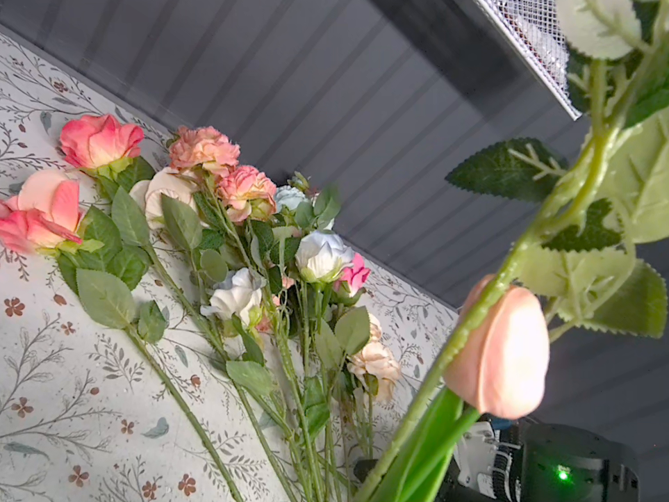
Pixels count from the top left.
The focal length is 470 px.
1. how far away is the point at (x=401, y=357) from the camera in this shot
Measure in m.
0.756
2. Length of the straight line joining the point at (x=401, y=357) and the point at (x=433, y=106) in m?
0.352
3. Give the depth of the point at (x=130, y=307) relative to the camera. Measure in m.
0.385
